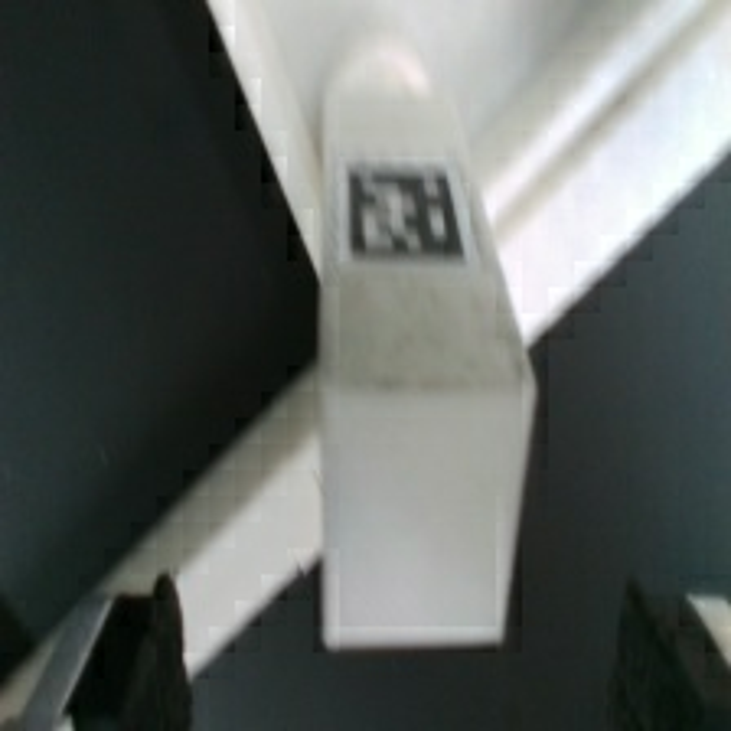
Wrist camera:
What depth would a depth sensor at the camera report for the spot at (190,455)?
0.193 metres

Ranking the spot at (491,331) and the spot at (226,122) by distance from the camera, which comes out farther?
the spot at (226,122)

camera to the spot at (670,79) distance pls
0.140 metres

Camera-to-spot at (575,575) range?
0.217 metres

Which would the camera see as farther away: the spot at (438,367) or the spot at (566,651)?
the spot at (566,651)

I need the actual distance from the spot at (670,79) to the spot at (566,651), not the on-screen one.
0.143 metres

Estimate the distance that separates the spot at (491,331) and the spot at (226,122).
0.111 metres

